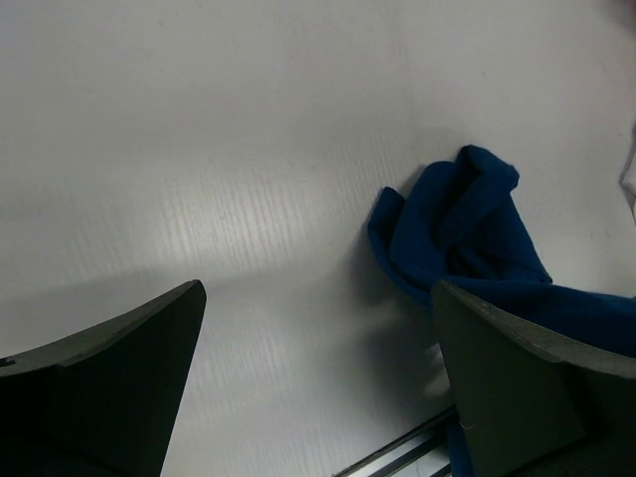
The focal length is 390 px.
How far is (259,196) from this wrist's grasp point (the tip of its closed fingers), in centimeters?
10.4

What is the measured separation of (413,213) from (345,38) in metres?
0.125

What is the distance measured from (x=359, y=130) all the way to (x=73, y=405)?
0.230 meters

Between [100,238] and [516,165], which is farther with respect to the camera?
[516,165]

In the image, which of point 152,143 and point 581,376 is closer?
point 581,376

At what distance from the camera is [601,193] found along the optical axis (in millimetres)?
381

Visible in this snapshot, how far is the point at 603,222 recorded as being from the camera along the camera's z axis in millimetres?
384

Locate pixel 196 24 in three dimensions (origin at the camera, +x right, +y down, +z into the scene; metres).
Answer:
(-0.070, -0.123, 0.216)

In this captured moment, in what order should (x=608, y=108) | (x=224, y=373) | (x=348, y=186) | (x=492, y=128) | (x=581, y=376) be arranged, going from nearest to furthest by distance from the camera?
(x=581, y=376), (x=224, y=373), (x=348, y=186), (x=492, y=128), (x=608, y=108)

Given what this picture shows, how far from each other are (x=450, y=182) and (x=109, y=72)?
0.751 feet

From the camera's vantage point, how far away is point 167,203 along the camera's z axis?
0.214m

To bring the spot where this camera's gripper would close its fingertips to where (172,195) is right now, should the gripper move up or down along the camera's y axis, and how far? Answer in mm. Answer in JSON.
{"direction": "up", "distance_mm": 44}

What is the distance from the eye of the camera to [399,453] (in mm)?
283

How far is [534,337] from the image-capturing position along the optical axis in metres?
0.090

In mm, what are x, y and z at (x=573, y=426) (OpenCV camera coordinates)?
(44, 32, 67)

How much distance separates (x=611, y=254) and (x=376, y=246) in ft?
0.950

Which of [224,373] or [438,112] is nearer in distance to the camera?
[224,373]

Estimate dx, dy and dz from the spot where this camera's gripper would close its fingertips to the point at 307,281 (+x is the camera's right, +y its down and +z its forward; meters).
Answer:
(-0.007, 0.007, 0.102)

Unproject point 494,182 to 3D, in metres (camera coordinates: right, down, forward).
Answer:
(0.128, -0.046, 0.287)

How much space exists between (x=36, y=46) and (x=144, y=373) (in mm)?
179

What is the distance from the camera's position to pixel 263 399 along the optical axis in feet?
0.792

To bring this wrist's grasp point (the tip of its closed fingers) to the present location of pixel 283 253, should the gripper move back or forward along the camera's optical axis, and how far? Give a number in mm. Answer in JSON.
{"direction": "forward", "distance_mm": 94}

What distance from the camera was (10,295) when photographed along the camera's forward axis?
0.185 m

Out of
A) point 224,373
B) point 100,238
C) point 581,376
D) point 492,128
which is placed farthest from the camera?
point 492,128

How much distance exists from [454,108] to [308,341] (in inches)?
8.06

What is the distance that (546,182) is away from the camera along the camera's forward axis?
1.130 feet

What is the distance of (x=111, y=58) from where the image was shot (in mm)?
199
